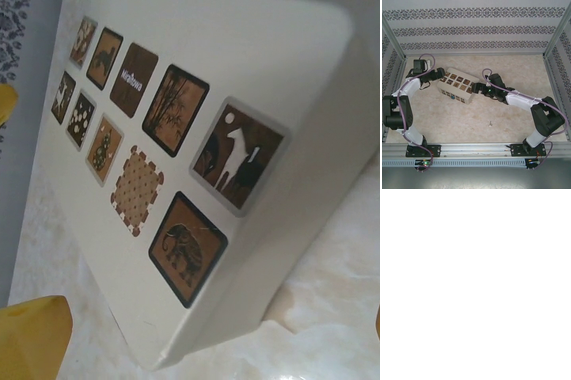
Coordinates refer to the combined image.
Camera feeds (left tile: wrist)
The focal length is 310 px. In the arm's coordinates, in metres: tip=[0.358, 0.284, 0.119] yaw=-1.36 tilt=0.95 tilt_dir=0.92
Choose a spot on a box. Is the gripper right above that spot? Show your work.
Box: at (208, 158)
Going straight down, the gripper lands at: (353, 287)
Error right in the image ≈ -0.027 m
Error up in the image ≈ 0.059 m
Image right, in the arm's axes = (cos(yaw), sin(yaw)) = (cos(-1.36), sin(-1.36)) = (0.209, -0.978)
Image up, in the arm's axes = (-sin(yaw), cos(yaw)) = (0.978, 0.209)
Move = error right × image right + error up × image up = -0.027 × (0.209, -0.978) + 0.059 × (0.978, 0.209) = (0.052, 0.039) m
Target = tip + move = (0.358, 0.284) + (0.052, 0.039) = (0.410, 0.323) m
Length of the move = √(0.052² + 0.039²) = 0.065 m
Lined up (within 0.02 m)? 0.065 ≥ 0.02, so no
